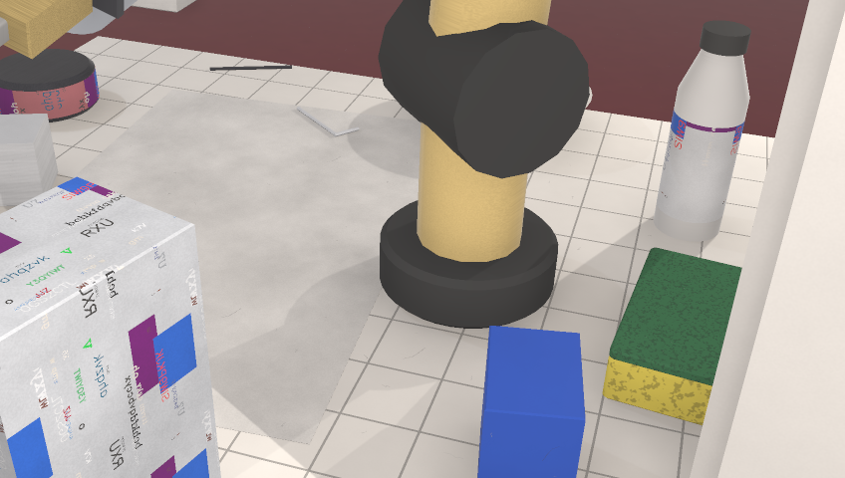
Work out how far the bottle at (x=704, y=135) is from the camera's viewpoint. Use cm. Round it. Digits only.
64
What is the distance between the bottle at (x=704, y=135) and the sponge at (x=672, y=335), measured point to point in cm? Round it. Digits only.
17
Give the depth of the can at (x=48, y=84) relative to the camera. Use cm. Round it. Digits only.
79
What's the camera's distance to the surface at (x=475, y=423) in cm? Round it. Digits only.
52
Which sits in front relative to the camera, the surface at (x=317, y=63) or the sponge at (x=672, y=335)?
sponge at (x=672, y=335)
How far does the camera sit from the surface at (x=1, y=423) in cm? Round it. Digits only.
31
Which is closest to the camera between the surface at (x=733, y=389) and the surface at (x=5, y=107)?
surface at (x=733, y=389)
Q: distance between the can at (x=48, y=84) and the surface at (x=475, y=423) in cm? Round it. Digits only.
48
